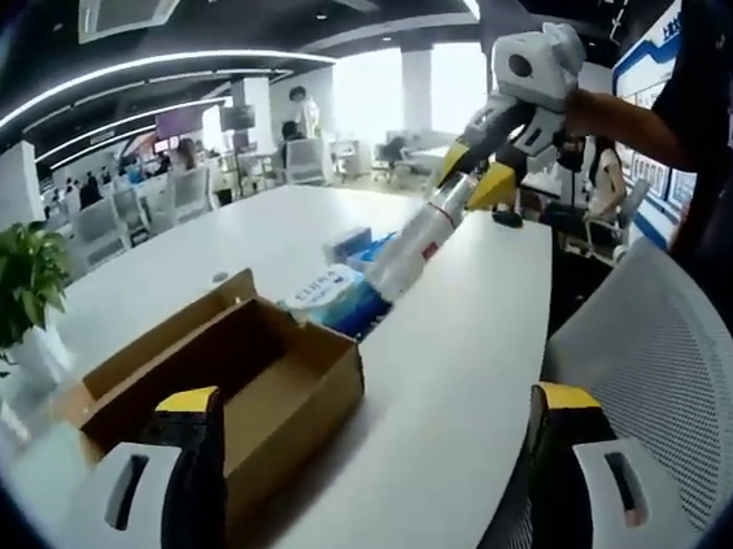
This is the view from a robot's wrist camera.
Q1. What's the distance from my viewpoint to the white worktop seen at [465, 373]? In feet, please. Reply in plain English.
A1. The camera sees the white worktop seen at [465, 373] at a depth of 1.0 ft.

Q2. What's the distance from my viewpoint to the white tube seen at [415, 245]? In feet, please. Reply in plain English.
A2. The camera sees the white tube seen at [415, 245] at a depth of 0.7 ft.

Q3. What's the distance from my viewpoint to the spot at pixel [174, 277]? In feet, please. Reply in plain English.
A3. The camera sees the spot at pixel [174, 277] at a depth of 1.8 ft.

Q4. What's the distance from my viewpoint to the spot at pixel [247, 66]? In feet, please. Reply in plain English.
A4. The camera sees the spot at pixel [247, 66] at a depth of 13.9 ft.

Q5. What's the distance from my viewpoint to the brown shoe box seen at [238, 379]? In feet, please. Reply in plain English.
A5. The camera sees the brown shoe box seen at [238, 379] at a depth of 1.0 ft.

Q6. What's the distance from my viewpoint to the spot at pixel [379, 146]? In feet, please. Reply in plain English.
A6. The camera sees the spot at pixel [379, 146] at a depth of 15.0 ft.

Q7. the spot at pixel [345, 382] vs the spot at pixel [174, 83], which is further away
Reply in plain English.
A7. Comparing the spot at pixel [174, 83] and the spot at pixel [345, 382], the more distant object is the spot at pixel [174, 83].

